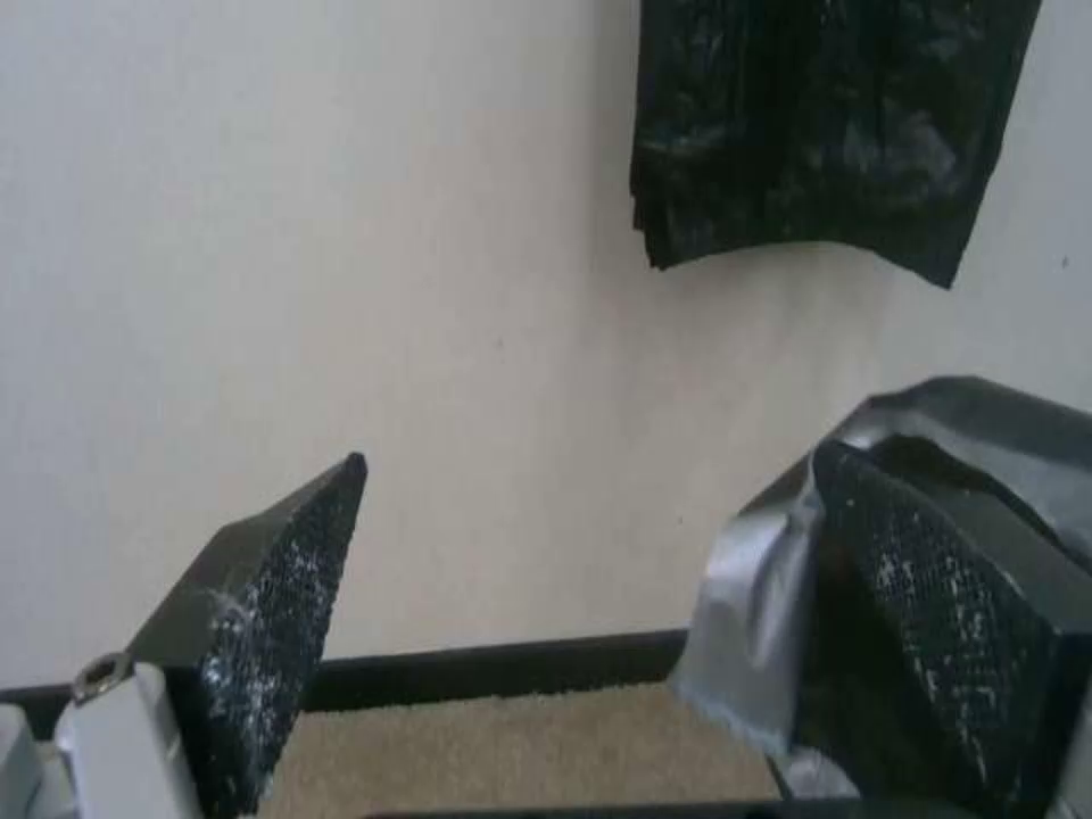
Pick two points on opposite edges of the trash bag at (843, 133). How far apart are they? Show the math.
Actual size: about 27.2 cm
Edge pixels: (636, 119), (1000, 144)
Size in pixels = sqrt((1000 - 636)^2 + (144 - 119)^2) = 365 px
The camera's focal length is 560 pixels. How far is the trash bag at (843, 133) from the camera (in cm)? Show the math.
Distance = focal length * actual size / size in pixels = 560 * 27.2 / 365 = 41.7 cm
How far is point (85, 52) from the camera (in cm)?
40.4
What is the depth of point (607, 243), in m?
0.50
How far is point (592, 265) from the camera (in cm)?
50.6
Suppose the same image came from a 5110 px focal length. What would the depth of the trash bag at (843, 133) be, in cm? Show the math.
Distance = focal length * actual size / size in pixels = 5110 * 27.2 / 365 = 380.8 cm
